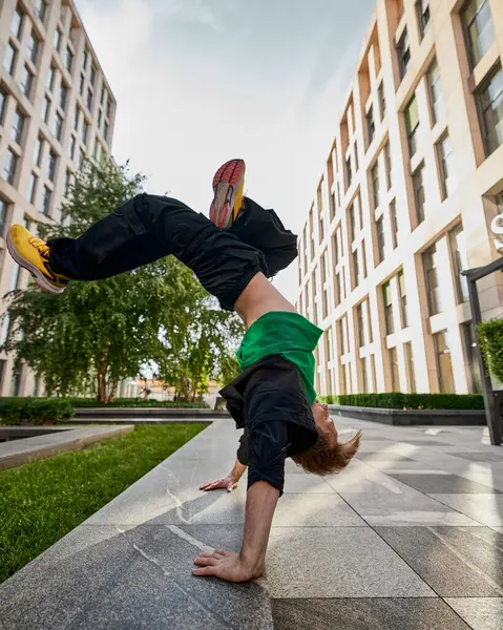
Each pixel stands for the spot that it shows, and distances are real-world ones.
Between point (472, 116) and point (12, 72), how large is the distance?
90.5 feet

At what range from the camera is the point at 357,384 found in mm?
24812

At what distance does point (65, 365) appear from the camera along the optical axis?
14.5 meters

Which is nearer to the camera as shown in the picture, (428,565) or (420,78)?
(428,565)

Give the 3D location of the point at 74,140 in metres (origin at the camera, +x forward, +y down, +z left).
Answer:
(32.28, -15.24, 15.47)

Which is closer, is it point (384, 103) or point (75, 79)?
point (384, 103)

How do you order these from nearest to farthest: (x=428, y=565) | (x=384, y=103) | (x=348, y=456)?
1. (x=428, y=565)
2. (x=348, y=456)
3. (x=384, y=103)

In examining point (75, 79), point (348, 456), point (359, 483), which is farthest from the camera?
point (75, 79)

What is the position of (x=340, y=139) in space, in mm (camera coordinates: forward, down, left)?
(29219, -13875, -7041)

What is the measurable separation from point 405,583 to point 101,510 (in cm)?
163

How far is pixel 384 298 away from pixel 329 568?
21.1 m

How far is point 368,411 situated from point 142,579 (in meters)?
13.3

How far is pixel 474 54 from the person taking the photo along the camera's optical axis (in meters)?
13.8

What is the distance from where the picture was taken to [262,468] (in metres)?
1.44

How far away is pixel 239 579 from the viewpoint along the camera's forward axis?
1.32 metres

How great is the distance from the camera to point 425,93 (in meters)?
16.7

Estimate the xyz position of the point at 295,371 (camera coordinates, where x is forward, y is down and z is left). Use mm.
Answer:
(1630, 247, -194)

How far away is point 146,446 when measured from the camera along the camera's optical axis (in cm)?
572

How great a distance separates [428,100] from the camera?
650 inches

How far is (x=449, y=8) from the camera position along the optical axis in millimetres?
14328

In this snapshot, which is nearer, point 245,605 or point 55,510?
point 245,605

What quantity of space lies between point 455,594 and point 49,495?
2768 millimetres

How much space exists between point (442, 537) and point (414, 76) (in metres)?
21.0
